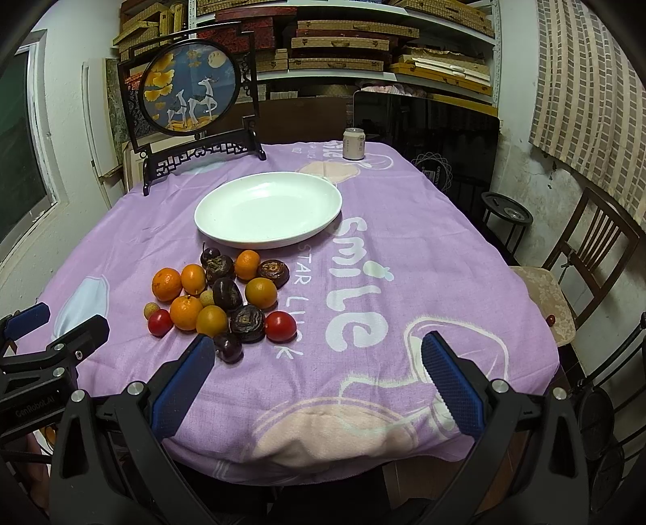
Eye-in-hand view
[request] distance camera the empty white plate near x=269, y=210
Give it in mm.
[reply] 439
[request] Are the camera and the point at x=305, y=284 separated by more than 710mm? True or false?
[reply] false
[request] Say the depth of the point at x=445, y=137. Give it in mm.
[reply] 1195
[request] How far away does the point at x=355, y=192 sit from the point where this was shot? Give it in mm.
[reply] 498
[request] From the camera, how far is the point at x=428, y=213? Give it in mm.
[reply] 432
[request] Hey, which is nearer the camera, the point at x=189, y=130 or the point at x=278, y=55?
[reply] point at x=189, y=130
[request] Please report the distance between the lens and the point at x=307, y=293. Give it in mm.
[reply] 297
